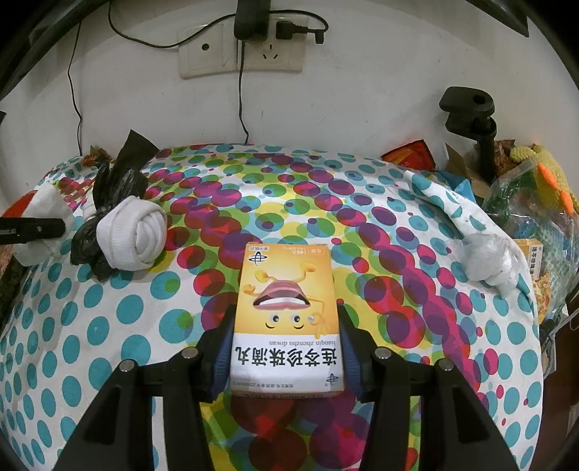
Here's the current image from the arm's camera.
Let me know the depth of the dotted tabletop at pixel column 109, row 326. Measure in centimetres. 11.6
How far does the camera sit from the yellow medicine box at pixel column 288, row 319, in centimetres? 10.2
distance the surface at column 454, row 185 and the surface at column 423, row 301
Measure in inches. 8.4
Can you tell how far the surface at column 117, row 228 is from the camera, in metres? 0.124
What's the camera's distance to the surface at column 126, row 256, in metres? 0.124
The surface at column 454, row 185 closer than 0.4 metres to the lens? Yes.
